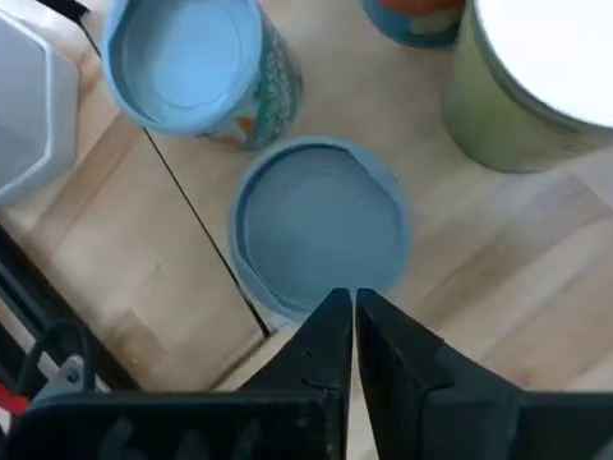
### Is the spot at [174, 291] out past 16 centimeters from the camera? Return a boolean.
true

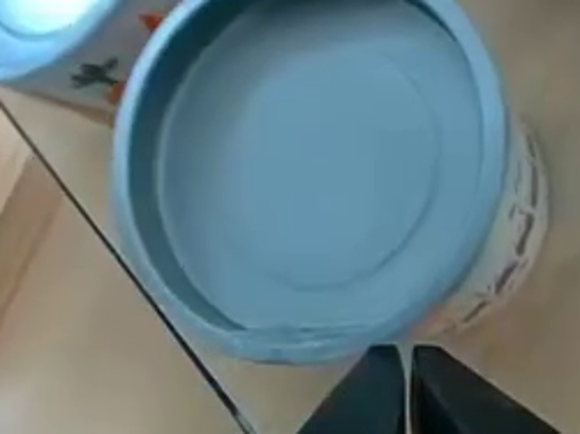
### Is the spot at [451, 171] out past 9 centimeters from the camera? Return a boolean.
true

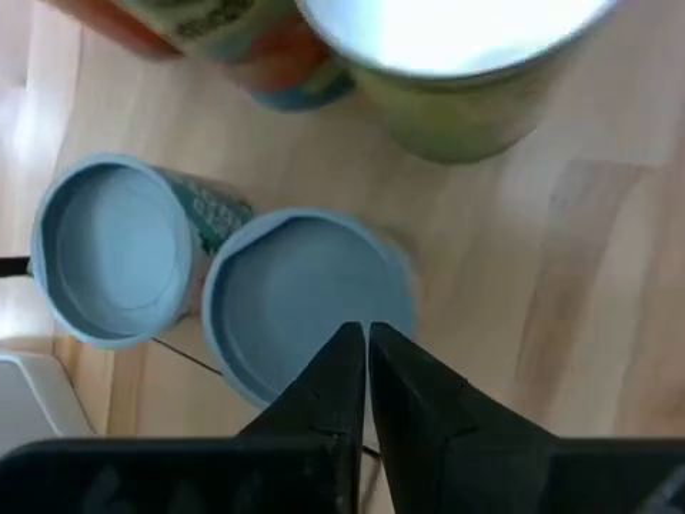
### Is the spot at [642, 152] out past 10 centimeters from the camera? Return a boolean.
true

